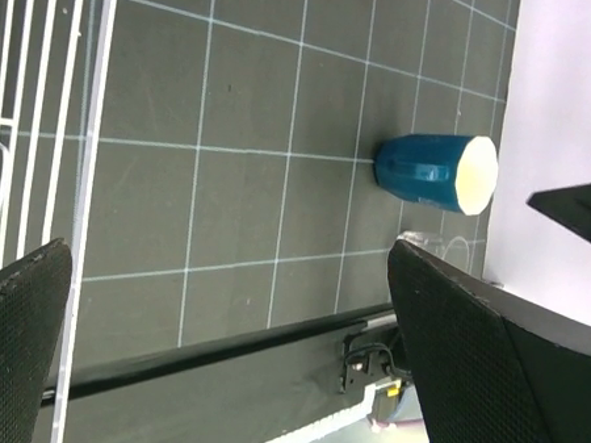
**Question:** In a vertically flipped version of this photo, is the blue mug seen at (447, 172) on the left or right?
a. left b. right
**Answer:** b

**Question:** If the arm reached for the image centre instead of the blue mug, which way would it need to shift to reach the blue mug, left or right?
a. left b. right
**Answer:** b

